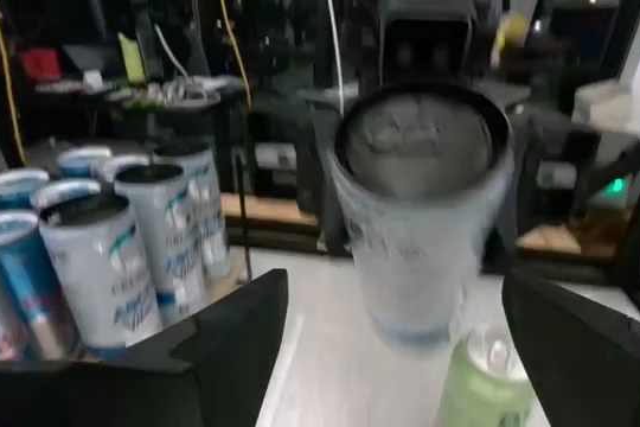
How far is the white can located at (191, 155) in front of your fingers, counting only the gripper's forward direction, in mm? 271 mm
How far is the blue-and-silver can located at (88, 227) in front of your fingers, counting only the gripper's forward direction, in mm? 133 mm
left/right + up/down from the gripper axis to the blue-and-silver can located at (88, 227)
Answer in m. Left: 0.185 m, down: 0.035 m
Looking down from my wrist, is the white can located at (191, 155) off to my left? Yes
